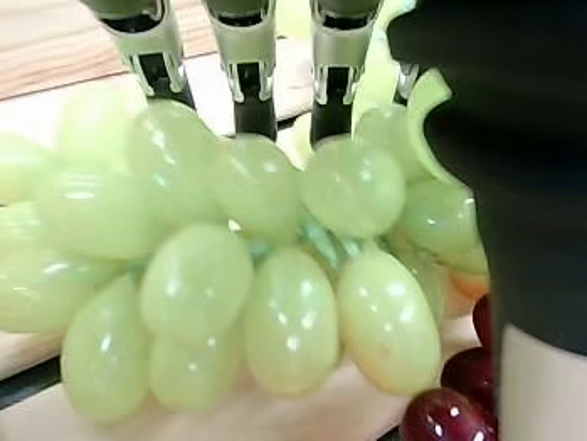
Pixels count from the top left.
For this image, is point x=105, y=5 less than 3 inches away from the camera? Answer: no
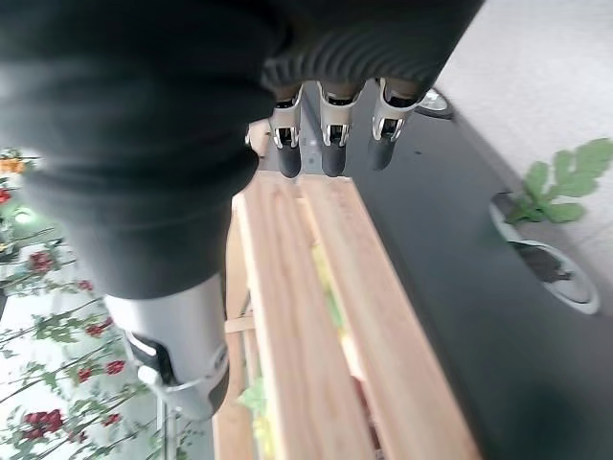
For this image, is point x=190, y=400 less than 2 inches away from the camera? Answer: no
